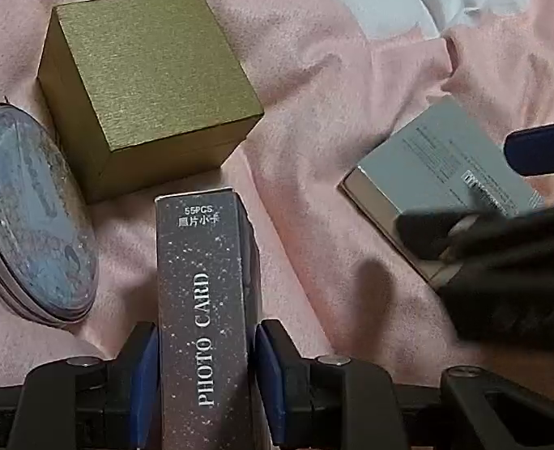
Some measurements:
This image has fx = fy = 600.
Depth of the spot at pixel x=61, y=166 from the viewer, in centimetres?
19.2 centimetres
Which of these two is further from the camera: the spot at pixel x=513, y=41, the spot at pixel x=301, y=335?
the spot at pixel x=513, y=41
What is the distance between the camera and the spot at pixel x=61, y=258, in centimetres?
17.0 centimetres
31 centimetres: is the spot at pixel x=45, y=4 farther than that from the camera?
no
